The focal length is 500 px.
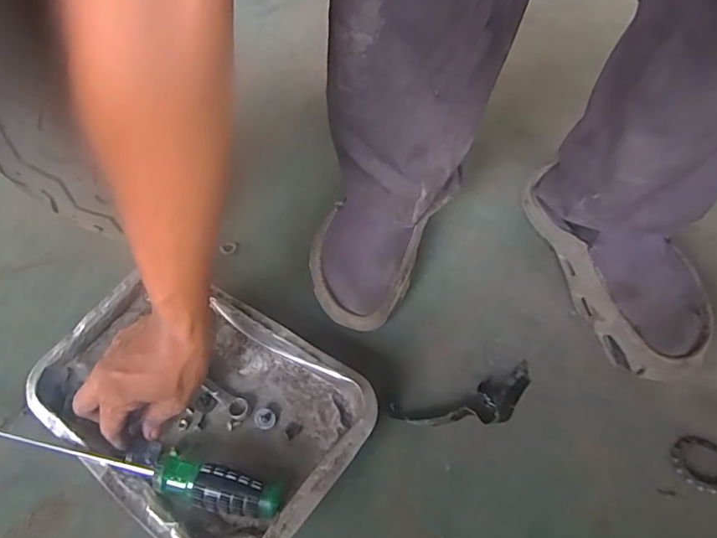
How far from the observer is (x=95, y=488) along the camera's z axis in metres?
0.403

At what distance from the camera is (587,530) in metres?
0.416

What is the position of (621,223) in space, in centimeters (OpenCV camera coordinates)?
(24.3, -4.1, 52.1)

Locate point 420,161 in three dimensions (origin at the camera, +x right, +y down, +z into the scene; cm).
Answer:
(5.2, -9.5, 47.2)

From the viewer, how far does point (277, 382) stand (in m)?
0.476

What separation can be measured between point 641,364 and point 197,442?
407 mm

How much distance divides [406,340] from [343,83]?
0.262 meters

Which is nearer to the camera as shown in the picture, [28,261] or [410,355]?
[410,355]

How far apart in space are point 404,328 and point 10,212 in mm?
555

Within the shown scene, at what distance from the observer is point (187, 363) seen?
0.385 metres

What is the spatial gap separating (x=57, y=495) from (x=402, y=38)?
45.5 cm

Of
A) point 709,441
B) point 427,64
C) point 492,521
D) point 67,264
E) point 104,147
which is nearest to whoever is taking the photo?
point 104,147

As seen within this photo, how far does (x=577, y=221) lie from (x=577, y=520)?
0.896 feet

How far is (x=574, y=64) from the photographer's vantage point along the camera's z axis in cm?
121.3

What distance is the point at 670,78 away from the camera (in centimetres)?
40.9

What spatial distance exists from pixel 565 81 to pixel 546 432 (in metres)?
0.969

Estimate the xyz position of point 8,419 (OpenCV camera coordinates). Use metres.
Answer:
(-0.344, 0.148, 0.443)

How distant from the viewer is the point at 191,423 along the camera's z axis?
1.479ft

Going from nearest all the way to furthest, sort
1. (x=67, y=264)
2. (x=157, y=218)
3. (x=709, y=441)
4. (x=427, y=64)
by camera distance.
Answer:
(x=157, y=218), (x=427, y=64), (x=709, y=441), (x=67, y=264)

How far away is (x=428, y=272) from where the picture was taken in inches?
23.40

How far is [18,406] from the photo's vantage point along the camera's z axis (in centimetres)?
45.5

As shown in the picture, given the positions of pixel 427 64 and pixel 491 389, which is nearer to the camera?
pixel 427 64

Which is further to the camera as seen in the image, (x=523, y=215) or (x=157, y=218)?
(x=523, y=215)
